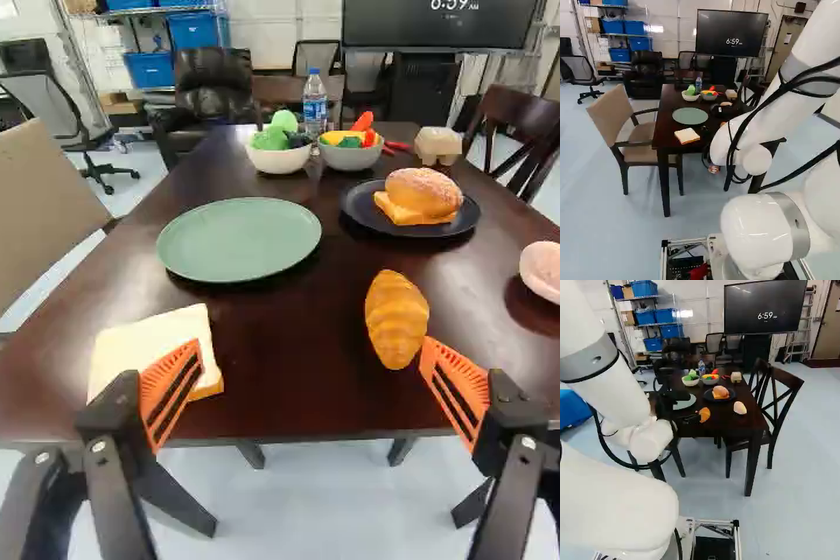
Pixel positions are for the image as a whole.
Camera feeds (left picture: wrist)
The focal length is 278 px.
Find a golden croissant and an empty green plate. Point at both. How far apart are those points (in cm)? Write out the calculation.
Golden croissant: at (397, 318), depth ≈ 27.0 cm
Empty green plate: at (239, 241), depth ≈ 43.3 cm
Gap across the image ≈ 22.5 cm
Depth gap = 43.3 − 27.0 = 16.3 cm
Distance = √(gap across the image² + depth gap²) = √(22.5² + 16.3²) = 27.8 cm
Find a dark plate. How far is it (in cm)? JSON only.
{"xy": [465, 223], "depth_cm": 46.8}
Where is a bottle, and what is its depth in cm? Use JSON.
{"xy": [315, 100], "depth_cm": 65.4}
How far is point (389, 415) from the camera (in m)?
0.24
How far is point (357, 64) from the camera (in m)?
2.87
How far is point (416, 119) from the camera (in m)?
2.91
